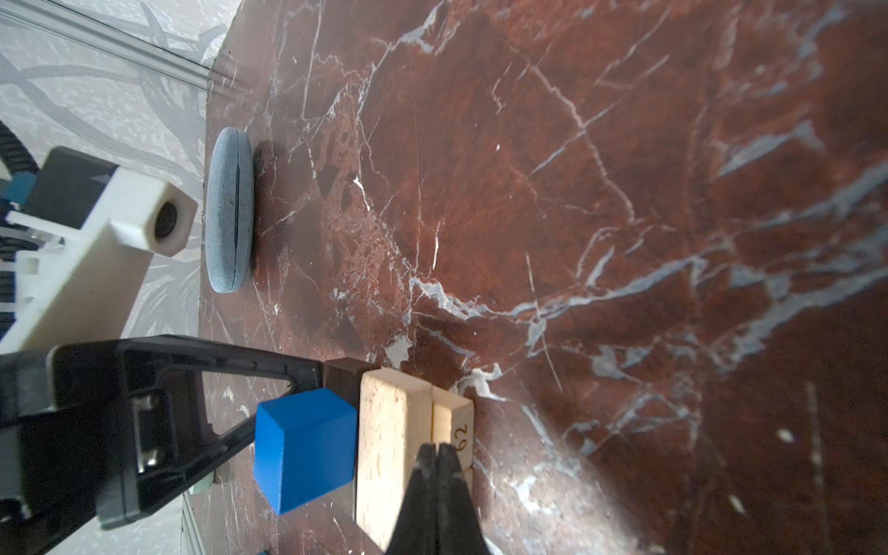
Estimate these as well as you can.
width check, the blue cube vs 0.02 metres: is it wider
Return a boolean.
true
